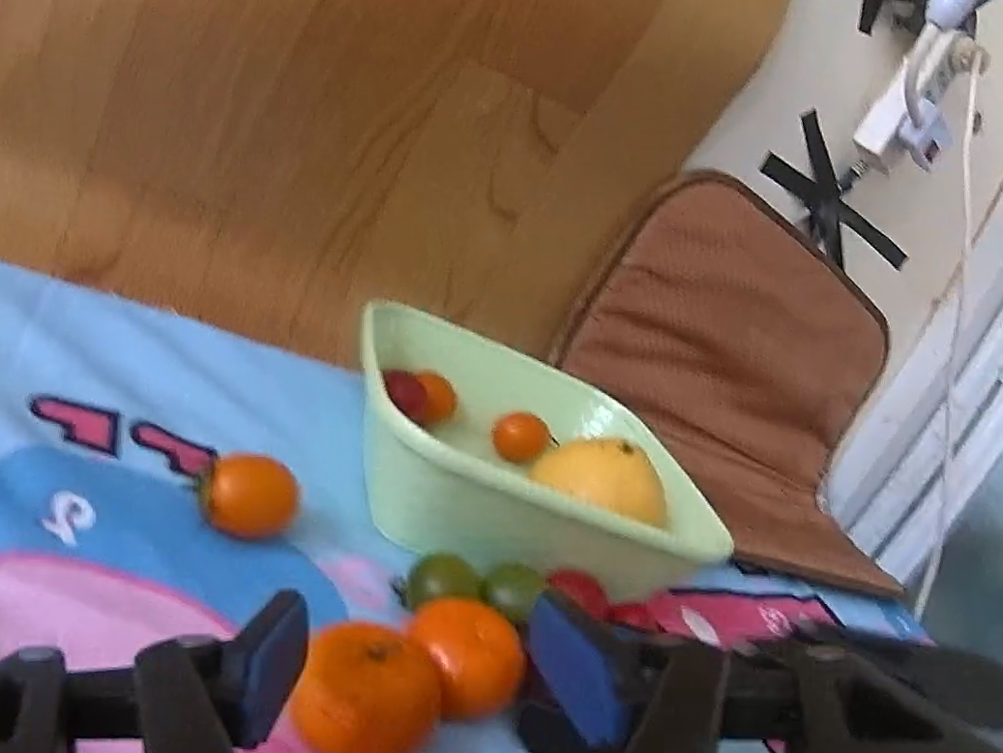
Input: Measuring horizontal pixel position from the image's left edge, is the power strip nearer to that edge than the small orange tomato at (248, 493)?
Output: no
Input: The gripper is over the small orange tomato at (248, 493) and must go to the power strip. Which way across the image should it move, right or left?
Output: right
